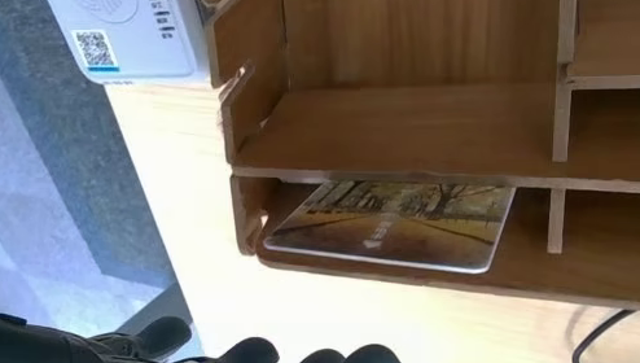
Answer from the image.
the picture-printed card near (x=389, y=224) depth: 14.5 centimetres
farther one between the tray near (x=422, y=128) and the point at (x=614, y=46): The tray near (x=422, y=128)
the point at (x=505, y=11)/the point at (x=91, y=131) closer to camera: The point at (x=505, y=11)
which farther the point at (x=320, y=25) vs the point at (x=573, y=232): The point at (x=320, y=25)
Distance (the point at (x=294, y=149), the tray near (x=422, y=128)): 4.2 centimetres
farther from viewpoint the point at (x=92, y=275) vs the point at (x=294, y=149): The point at (x=92, y=275)
